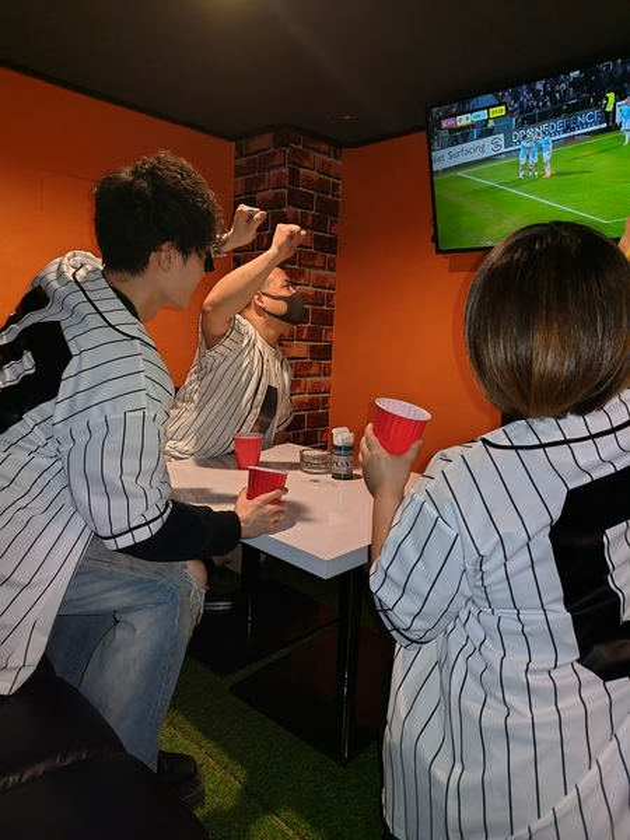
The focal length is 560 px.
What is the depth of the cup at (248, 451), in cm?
195.7
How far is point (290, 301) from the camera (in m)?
1.782
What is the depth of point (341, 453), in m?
1.871
